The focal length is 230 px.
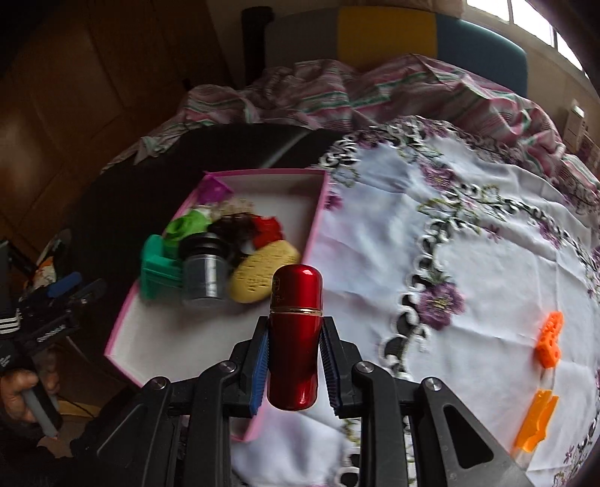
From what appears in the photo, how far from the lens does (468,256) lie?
21.2 centimetres

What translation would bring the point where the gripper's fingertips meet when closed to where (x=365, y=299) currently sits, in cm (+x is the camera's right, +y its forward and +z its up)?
(6.5, 7.7, 0.2)

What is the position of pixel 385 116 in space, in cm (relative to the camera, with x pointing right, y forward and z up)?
(23.3, 47.4, 37.5)

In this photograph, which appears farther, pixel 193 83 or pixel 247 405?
pixel 193 83

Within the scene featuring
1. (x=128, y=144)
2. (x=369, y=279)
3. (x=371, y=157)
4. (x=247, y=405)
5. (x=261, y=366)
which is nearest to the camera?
(x=247, y=405)

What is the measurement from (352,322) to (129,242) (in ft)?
1.25

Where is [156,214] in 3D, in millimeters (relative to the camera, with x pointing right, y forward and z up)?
(-248, 355, 86)

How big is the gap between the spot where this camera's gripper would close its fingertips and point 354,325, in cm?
8.9

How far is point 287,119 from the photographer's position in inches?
19.74

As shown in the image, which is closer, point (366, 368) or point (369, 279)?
point (366, 368)

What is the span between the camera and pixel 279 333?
10.2 centimetres

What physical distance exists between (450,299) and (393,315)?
0.07m

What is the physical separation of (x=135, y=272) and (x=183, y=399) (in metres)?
0.30

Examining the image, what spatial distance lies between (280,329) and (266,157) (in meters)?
0.36

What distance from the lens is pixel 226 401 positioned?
0.203 feet

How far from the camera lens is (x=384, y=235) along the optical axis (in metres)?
0.25

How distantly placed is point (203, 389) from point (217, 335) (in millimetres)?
153

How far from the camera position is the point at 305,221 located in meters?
0.27

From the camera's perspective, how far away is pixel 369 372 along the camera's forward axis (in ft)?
0.23

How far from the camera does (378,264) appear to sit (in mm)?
228

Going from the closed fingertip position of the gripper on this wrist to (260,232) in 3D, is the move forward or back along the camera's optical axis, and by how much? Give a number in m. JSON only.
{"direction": "forward", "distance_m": 0.087}

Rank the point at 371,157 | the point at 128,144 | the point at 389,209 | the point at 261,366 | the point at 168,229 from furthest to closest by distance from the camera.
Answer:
1. the point at 128,144
2. the point at 371,157
3. the point at 389,209
4. the point at 168,229
5. the point at 261,366

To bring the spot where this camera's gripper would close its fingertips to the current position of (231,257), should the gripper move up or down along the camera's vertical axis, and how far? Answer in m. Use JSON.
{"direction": "up", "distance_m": 0.041}

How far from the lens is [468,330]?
17.1cm

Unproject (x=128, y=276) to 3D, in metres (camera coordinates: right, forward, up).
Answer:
(-0.255, 0.285, -0.022)

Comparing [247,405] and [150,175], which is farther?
[150,175]

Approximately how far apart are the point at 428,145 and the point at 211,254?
394mm
